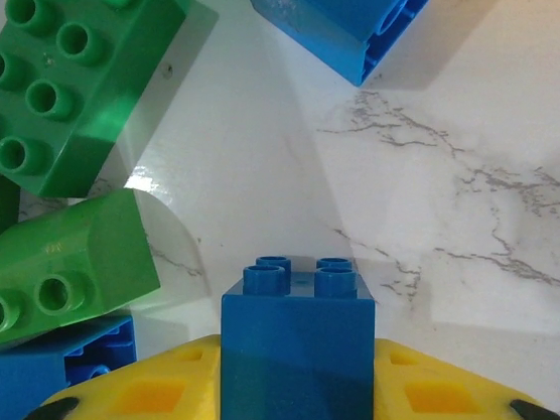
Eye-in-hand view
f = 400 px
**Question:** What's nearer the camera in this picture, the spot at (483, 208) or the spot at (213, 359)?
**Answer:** The spot at (213, 359)

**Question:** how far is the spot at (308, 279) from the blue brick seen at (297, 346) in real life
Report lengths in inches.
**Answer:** 0.9 inches

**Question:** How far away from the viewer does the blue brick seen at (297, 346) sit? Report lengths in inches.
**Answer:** 3.1 inches

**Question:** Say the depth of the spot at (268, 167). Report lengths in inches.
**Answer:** 4.5 inches

